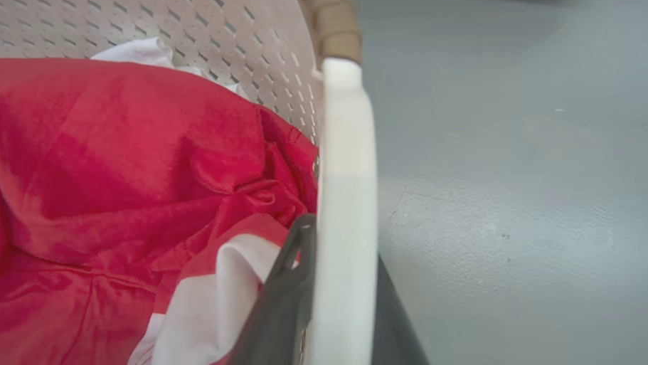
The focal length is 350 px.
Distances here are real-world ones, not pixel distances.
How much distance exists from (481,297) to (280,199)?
0.451 feet

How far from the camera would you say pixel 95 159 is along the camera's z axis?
5.23 inches

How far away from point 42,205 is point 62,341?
5.5 cm

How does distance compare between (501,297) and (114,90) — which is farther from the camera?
(501,297)

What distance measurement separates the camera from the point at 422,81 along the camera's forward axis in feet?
0.70

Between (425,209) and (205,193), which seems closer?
(205,193)

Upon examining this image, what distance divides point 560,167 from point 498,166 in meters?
0.04

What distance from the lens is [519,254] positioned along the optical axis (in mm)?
203

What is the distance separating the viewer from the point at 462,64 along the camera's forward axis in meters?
0.21

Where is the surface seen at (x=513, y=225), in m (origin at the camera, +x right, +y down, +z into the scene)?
(0.113, 0.026, 0.204)

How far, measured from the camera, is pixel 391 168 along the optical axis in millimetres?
212

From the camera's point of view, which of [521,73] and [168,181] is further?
[521,73]

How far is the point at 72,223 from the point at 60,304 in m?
0.04

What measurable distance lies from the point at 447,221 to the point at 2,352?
8.56 inches

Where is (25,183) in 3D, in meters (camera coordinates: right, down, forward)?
(-0.109, 0.001, 0.128)

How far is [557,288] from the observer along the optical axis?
199mm

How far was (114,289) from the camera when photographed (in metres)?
0.14

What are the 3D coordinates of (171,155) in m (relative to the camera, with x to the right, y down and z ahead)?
(-0.059, -0.010, 0.137)

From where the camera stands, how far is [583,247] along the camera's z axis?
0.20 m

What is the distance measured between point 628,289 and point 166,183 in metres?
0.26

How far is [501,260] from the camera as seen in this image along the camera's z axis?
0.667ft
